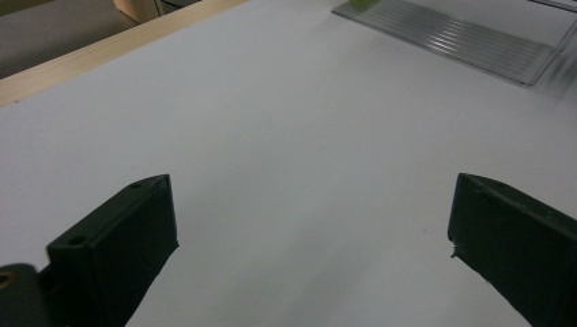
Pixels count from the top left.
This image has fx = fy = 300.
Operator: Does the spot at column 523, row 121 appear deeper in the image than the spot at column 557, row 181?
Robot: Yes.
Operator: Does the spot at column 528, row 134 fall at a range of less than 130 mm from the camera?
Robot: No.
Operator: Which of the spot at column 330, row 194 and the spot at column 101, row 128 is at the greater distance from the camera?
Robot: The spot at column 101, row 128.
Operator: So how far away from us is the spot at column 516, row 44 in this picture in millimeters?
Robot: Around 348 mm.
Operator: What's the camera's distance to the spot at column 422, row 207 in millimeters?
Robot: Around 214 mm.
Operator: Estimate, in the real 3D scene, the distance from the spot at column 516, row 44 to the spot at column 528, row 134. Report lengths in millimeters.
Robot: Around 157 mm.
